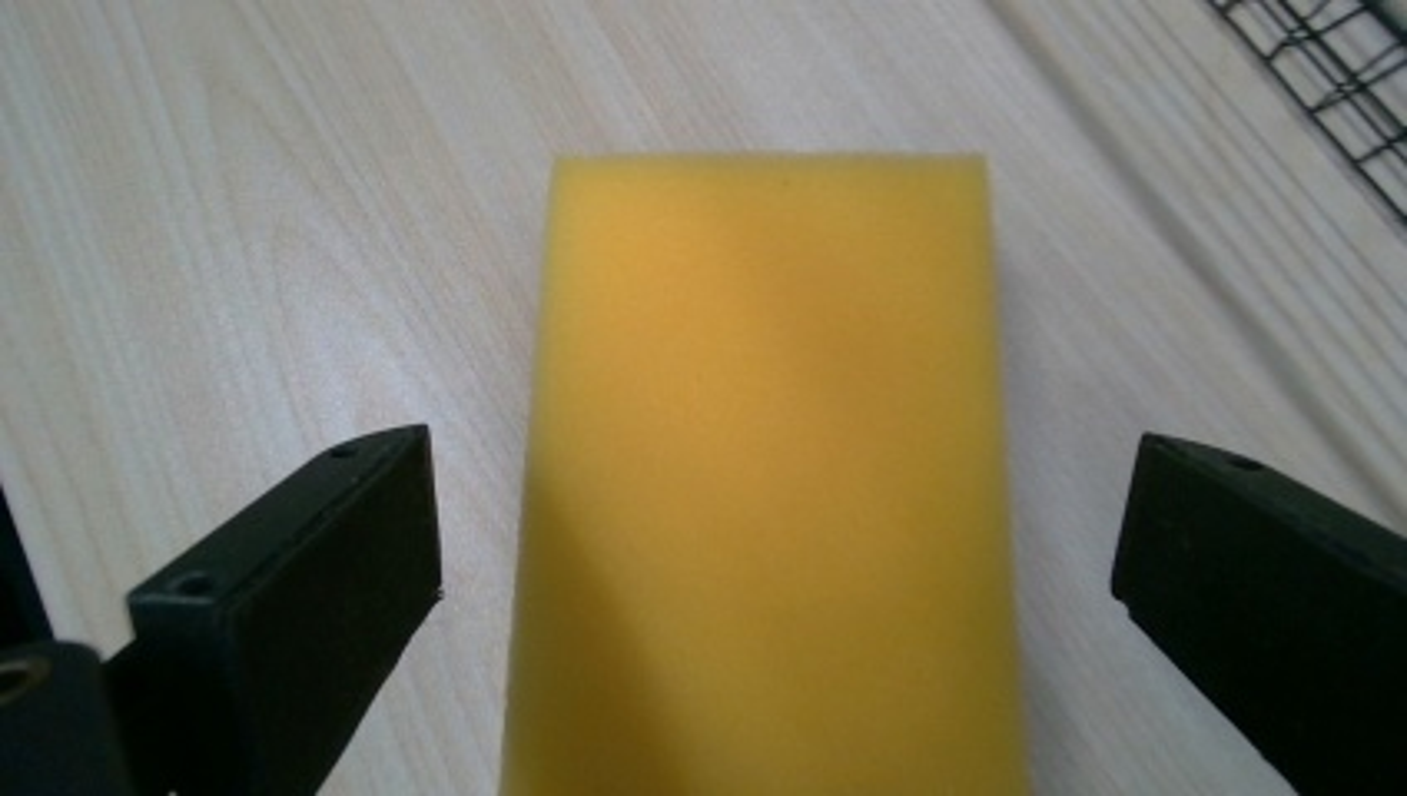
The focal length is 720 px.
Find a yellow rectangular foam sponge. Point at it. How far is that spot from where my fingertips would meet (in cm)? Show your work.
Where the fingertips would meet: at (759, 439), depth ≈ 11.2 cm
Yellow rectangular foam sponge: at (764, 628), depth ≈ 9.8 cm
Ahead = object depth − fingertip depth = 9.8 − 11.2 = -1.4 cm
Right of the fingertips ≈ 0.0 cm
Down from the fingertips ≈ 2.5 cm
Total distance = √(ahead² + right² + down²) = √((-1.4)² + 0.0² + 2.5²) = 2.9 cm
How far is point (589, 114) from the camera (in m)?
0.151
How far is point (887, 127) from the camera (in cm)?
14.6
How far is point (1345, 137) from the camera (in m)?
0.139
